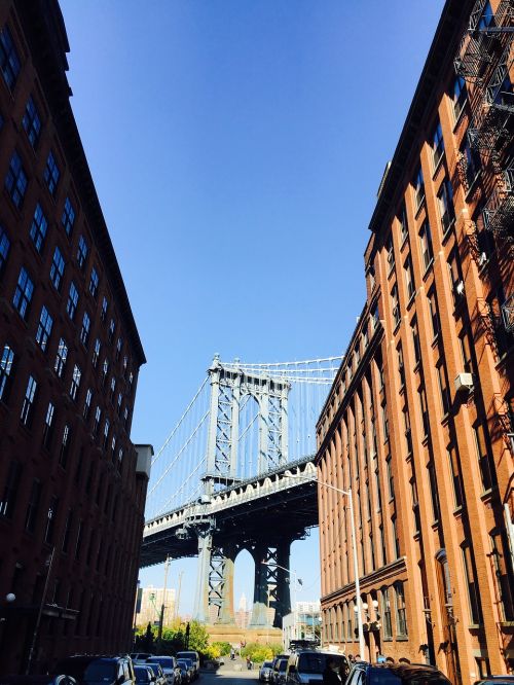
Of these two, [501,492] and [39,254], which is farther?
[39,254]

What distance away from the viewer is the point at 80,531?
124 ft

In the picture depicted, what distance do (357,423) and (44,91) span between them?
100 ft

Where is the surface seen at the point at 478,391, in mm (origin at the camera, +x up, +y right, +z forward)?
(-1931, 8762, 24453)

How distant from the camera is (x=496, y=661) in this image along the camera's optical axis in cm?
2058

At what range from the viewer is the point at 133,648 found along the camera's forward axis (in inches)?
2699

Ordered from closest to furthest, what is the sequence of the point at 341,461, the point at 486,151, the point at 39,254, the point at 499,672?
1. the point at 499,672
2. the point at 486,151
3. the point at 39,254
4. the point at 341,461

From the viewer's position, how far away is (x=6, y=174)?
24.6 m

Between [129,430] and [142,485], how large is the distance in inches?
456

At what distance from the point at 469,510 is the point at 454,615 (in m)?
4.61

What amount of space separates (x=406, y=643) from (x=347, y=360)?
81.2 feet

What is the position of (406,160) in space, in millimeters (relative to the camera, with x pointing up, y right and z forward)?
(10436, 8603, 35562)

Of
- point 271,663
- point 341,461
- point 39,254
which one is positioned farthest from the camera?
point 341,461

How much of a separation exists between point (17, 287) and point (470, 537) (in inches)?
837

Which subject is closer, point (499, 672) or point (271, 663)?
point (499, 672)

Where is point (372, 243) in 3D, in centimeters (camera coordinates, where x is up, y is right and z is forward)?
(692, 807, 4316)

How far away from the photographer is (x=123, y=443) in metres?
51.2

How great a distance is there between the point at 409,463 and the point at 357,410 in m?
14.1

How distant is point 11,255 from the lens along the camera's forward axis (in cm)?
2545

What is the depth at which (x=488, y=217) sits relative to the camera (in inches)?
899

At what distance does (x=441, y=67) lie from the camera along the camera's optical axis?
30422 millimetres

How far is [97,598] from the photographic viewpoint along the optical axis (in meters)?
42.2
